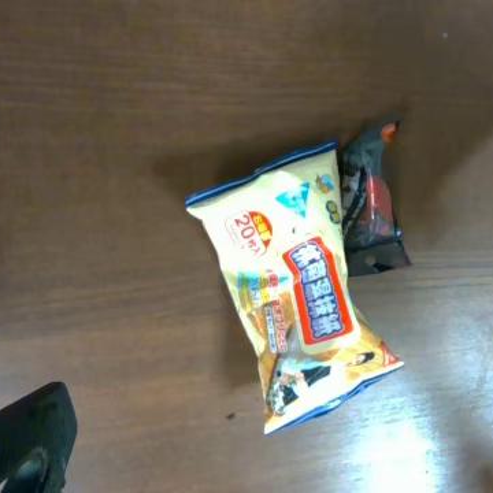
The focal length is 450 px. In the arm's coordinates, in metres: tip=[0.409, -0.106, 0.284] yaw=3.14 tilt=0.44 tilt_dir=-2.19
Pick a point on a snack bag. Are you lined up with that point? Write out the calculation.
Snack bag: pixel (269, 214)
Spot straight below the gripper: (204, 252)
Error right in the image ≈ 0.049 m
Error up in the image ≈ 0.034 m
Image right, in the arm's axes = (cos(yaw), sin(yaw)) = (cos(3.14), sin(3.14)) = (-1.000, 0.002)
Image up, in the arm's axes = (-sin(yaw), cos(yaw)) = (-0.002, -1.000)
Move = error right · image right + error up · image up = 0.049 · (-1.000, 0.002) + 0.034 · (-0.002, -1.000) = (-0.049, -0.034) m
Target = tip + move = (0.409, -0.106) + (-0.049, -0.034) = (0.360, -0.140) m
Length of the move = √((-0.049)² + (-0.034)²) = 0.060 m
Lined up (within 0.02 m)? 0.060 ≥ 0.02, so no
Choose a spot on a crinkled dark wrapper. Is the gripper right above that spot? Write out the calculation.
Crinkled dark wrapper: pixel (371, 232)
Spot straight below the gripper: (204, 252)
Error right in the image ≈ 0.140 m
Error up in the image ≈ 0.019 m
Image right, in the arm's axes = (cos(yaw), sin(yaw)) = (cos(3.14), sin(3.14)) = (-1.000, 0.002)
Image up, in the arm's axes = (-sin(yaw), cos(yaw)) = (-0.002, -1.000)
Move = error right · image right + error up · image up = 0.140 · (-1.000, 0.002) + 0.019 · (-0.002, -1.000) = (-0.140, -0.019) m
Target = tip + move = (0.409, -0.106) + (-0.140, -0.019) = (0.269, -0.125) m
Length of the move = √((-0.140)² + (-0.019)²) = 0.141 m
Lined up (within 0.02 m)? 0.141 ≥ 0.02, so no
